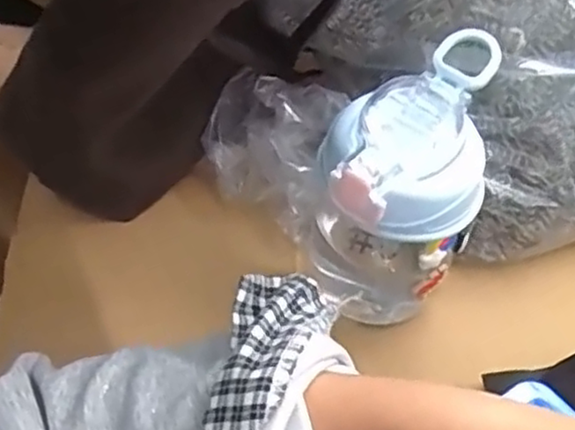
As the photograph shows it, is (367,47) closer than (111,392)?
No

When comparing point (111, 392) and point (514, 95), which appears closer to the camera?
point (111, 392)

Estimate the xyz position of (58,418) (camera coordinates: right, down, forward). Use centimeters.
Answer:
(-9.7, 8.6, 29.9)

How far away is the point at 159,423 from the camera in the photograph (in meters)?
0.286

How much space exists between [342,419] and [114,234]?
24.1cm

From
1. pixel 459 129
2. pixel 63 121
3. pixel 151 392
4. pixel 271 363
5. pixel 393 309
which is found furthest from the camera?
pixel 393 309

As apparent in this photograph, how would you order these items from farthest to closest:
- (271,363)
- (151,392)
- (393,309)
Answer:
(393,309) > (151,392) > (271,363)

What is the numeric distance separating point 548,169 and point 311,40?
0.156 m

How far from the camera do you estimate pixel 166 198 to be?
45.6 cm

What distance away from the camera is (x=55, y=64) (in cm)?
34.3

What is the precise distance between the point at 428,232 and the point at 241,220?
15.6 centimetres

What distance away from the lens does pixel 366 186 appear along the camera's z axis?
0.303m

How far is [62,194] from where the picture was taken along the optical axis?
0.432 metres

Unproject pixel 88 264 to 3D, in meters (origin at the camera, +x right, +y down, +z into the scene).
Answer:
(-0.130, 0.032, 0.461)

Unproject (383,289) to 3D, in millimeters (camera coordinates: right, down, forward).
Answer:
(56, 44, 409)

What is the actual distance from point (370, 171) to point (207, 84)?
0.153 m

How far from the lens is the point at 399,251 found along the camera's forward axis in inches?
16.13

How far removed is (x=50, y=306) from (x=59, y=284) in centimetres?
1.6

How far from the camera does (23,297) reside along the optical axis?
1.508ft

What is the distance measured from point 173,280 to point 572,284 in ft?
0.844

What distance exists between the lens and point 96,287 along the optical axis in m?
0.467

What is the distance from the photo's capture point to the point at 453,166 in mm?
321
